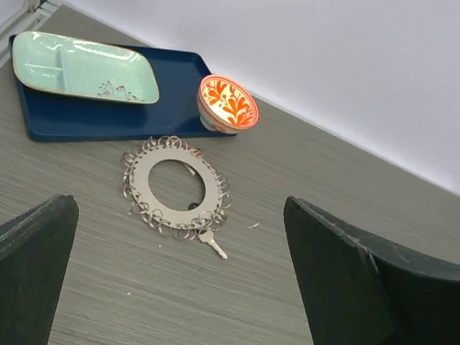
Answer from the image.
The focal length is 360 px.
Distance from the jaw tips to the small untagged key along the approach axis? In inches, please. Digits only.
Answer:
5.7
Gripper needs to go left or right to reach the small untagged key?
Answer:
right
